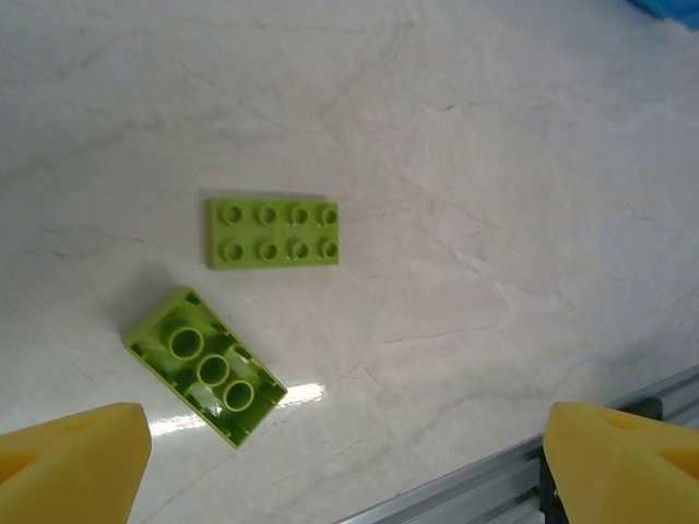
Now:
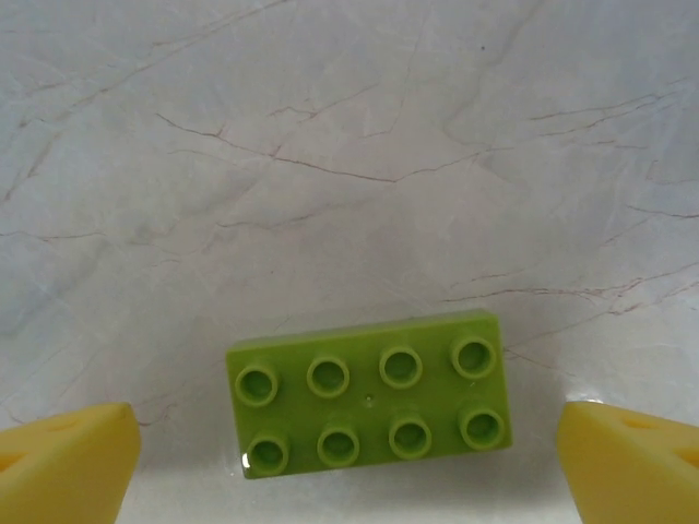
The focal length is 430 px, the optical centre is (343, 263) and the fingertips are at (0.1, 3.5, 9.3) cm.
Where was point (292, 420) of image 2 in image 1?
[248, 235]
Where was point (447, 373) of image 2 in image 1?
[318, 223]
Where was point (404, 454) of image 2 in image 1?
[298, 258]
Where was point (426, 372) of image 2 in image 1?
[310, 220]
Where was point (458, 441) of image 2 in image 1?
[321, 254]
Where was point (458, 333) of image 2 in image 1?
[325, 205]
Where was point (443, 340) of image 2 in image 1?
[318, 207]
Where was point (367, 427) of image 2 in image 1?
[283, 243]
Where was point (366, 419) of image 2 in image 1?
[282, 239]
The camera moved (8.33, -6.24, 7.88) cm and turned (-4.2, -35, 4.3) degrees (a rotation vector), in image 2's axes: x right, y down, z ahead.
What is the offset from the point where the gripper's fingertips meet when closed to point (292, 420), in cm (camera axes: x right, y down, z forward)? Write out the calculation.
Same point in image 1: (248, 235)
Lens distortion: small
With the camera's turn undone = (248, 235) rotated by (4.2, 35, -4.3) degrees = (518, 197)
Disparity in x = 518 - 292 = 226 px
Pixels from centre = 518 - 343 = 175 px
Depth = (focal length * move right - pixels from centre * move ahead) / disparity = (430 * 8.33 - 175 * 7.88) / 226 = (3581.9 - 1379) / 226 = 2202.9 / 226 = 9.7 cm
Right of the camera = (x - centre x) * depth / focal length = (292 - 343) * 9.7 / 430 = -1.2 cm
Down from the camera = (y - centre y) * depth / focal length = (420 - 263) * 9.7 / 430 = 3.5 cm
From the fingertips = (right, down, depth) - fingertips = (-1.2, 3.5, 9.7) - (0.1, 3.5, 9.3) = (-1.3, 0.0, 0.4) cm
Between the fingers? yes
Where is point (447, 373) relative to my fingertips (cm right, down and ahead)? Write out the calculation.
Same point in image 1: (318, 223)
Lens distortion: small
With the camera's turn undone = (318, 223) rotated by (4.2, 35, -4.3) degrees = (604, 171)
Disparity in y = 171 - 373 = -202 px
Pixels from centre = 171 - 263 = -92 px
Depth = (focal length * move down - pixels from centre * move ahead) / disparity = (430 * (-6.24) - (-92) * 7.88) / (-202) = (-2683.2 - (-724.96)) / (-202) = -1958.24 / (-202) = 9.7 cm
Right of the camera = (x - centre x) * depth / focal length = (447 - 343) * 9.7 / 430 = 2.3 cm
Down from the camera = (y - centre y) * depth / focal length = (373 - 263) * 9.7 / 430 = 2.5 cm
From the fingertips = (right, down, depth) - fingertips = (2.3, 2.5, 9.7) - (0.1, 3.5, 9.3) = (2.2, -1.0, 0.4) cm
Between the fingers? maybe
